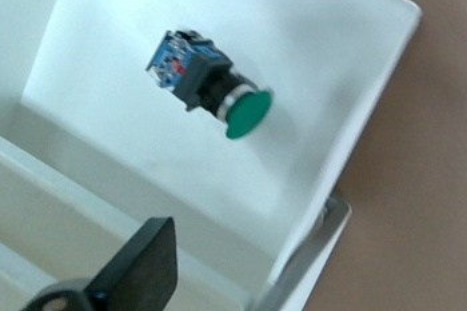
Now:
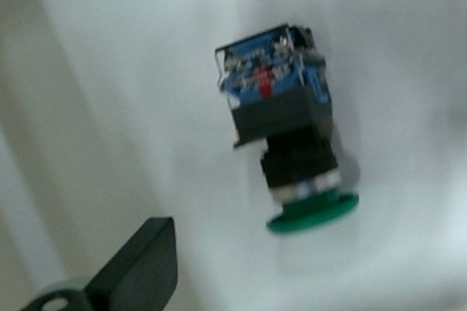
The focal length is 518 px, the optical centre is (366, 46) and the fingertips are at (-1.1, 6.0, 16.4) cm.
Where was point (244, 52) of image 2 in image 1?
[159, 60]
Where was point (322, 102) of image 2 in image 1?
[214, 56]
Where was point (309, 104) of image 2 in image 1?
[205, 60]
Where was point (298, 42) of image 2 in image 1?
[182, 36]
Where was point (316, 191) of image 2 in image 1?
[237, 96]
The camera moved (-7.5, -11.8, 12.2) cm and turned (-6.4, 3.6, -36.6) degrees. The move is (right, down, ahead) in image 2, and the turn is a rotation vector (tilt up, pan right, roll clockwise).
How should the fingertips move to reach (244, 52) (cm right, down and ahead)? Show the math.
Match in image 1: (159, 60)
Lens distortion: small
Corrected for the turn = (159, 60) rotated by (6.4, -3.6, 36.6) degrees = (171, -137)
Shift in y = -137 − 52 = -189 px
Pixels from centre = -137 − 46 = -183 px
Depth = (focal length × move down − pixels from centre × move ahead) / shift = (518 × (-11.8) − (-183) × 12.2) / (-189) = (-6112.4 − (-2232.6)) / (-189) = -3879.8 / (-189) = 20.5 cm
Right of the camera = (x − centre x) × depth / focal length = (244 − 366) × 20.5 / 518 = -4.8 cm
Down from the camera = (y − centre y) × depth / focal length = (52 − 46) × 20.5 / 518 = 0.2 cm
Offset = (right, down, depth) − fingertips = (-4.8, 0.2, 20.5) − (-1.1, 6.0, 16.4) = (-3.7, -5.8, 4.1) cm
Between the fingers? no
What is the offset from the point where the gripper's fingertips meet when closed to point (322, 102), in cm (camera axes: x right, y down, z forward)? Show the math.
Match in image 1: (214, 56)
Lens distortion: small
Corrected for the turn = (214, 56) rotated by (6.4, -3.6, 36.6) degrees = (221, -105)
Shift in y = -105 − 102 = -207 px
Pixels from centre = -105 − 46 = -151 px
Depth = (focal length × move down − pixels from centre × move ahead) / shift = (518 × (-11.8) − (-151) × 12.2) / (-207) = (-6112.4 − (-1842.2)) / (-207) = -4270.2 / (-207) = 20.6 cm
Right of the camera = (x − centre x) × depth / focal length = (322 − 366) × 20.6 / 518 = -1.7 cm
Down from the camera = (y − centre y) × depth / focal length = (102 − 46) × 20.6 / 518 = 2.2 cm
Offset = (right, down, depth) − fingertips = (-1.7, 2.2, 20.6) − (-1.1, 6.0, 16.4) = (-0.6, -3.8, 4.2) cm
Between the fingers? no
